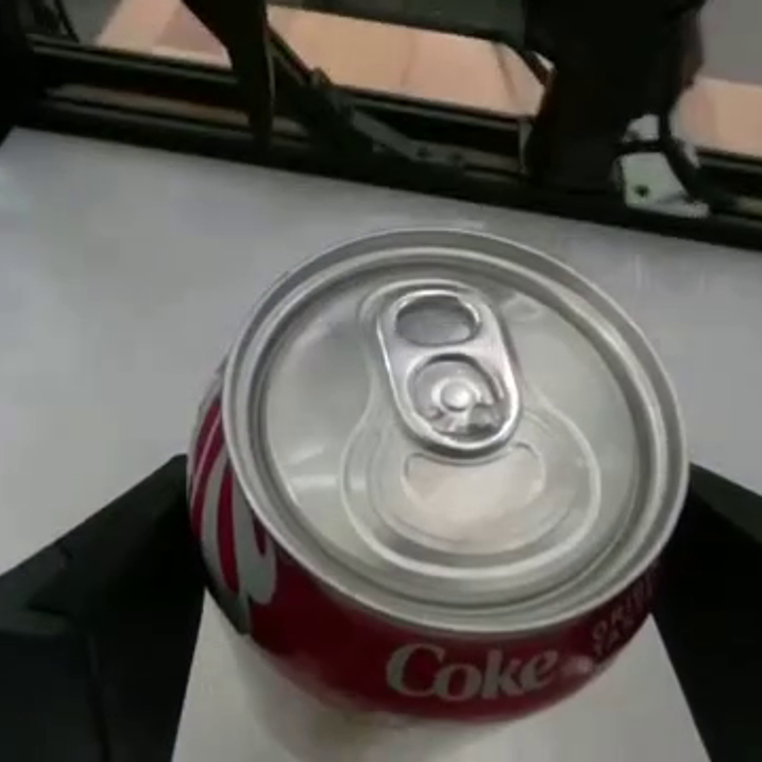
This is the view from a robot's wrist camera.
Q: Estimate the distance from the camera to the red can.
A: about 3.3 inches
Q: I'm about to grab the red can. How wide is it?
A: about 2.3 inches
